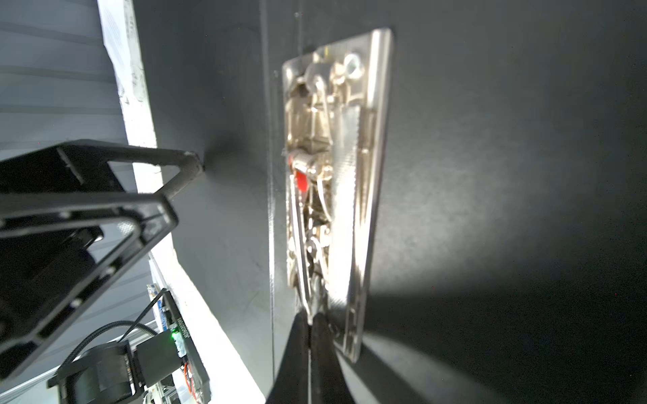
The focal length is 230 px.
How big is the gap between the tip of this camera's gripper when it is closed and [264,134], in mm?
78

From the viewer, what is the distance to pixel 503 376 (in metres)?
0.053

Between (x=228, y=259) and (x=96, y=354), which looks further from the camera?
(x=96, y=354)

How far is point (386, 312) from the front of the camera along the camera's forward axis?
0.236 feet

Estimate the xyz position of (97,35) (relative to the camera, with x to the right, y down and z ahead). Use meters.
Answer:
(-0.393, -0.277, 0.415)

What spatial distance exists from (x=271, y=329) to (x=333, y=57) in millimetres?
138

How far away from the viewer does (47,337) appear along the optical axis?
8.9cm

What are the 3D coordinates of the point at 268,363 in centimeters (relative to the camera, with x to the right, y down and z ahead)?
(-2.9, 10.4, 15.1)

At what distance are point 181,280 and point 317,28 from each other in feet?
1.151

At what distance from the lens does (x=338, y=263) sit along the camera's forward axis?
0.079 metres

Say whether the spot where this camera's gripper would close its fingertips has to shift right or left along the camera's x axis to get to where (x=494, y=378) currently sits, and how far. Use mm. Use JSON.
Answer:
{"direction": "right", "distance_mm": 45}

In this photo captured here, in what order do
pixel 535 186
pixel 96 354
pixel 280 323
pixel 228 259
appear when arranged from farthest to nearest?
pixel 96 354 → pixel 228 259 → pixel 280 323 → pixel 535 186

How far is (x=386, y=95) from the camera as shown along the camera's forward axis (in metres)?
0.055

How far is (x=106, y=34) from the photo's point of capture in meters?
0.388

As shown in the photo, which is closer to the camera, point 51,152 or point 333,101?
point 333,101

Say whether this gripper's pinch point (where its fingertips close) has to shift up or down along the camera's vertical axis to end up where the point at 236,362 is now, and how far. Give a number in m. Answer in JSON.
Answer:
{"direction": "down", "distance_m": 0.088}

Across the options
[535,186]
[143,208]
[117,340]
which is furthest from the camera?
[117,340]

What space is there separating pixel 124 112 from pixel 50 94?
0.436ft

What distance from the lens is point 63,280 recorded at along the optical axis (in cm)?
9.7

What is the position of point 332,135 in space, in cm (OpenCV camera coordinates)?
(0.6, -1.8, 7.1)

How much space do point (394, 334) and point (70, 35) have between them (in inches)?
24.71

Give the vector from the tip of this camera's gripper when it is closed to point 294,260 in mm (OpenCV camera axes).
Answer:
(-7, -24, 8)

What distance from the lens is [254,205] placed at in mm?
120

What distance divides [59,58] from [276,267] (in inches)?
22.29

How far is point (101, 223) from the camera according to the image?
92 mm

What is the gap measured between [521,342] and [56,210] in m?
0.144

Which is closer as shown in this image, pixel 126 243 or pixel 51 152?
pixel 126 243
